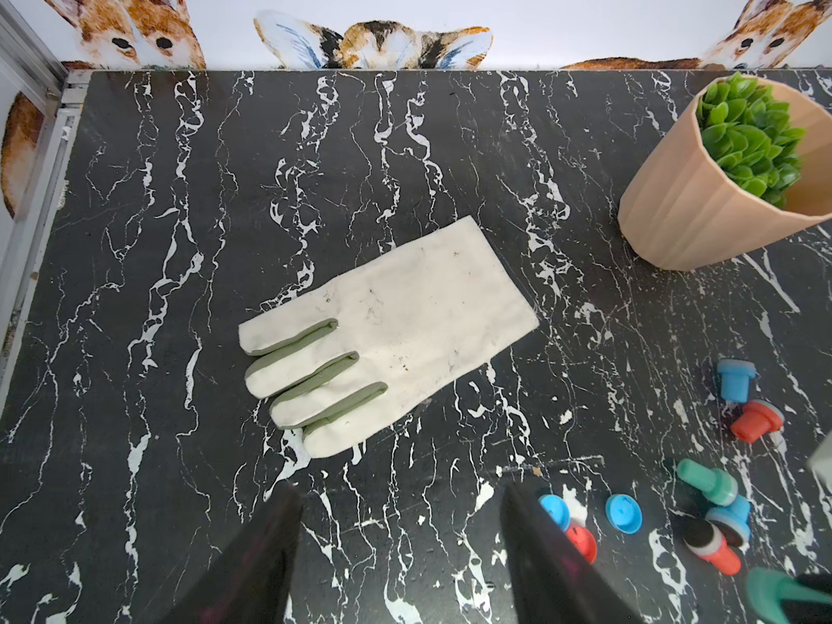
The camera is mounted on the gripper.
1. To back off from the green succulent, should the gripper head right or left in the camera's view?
left
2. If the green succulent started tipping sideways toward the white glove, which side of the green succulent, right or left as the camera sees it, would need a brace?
left
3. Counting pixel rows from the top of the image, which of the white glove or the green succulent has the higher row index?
the white glove
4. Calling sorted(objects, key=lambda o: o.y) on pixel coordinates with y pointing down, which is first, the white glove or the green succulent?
the green succulent
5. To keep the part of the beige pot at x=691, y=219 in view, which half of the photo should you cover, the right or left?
left
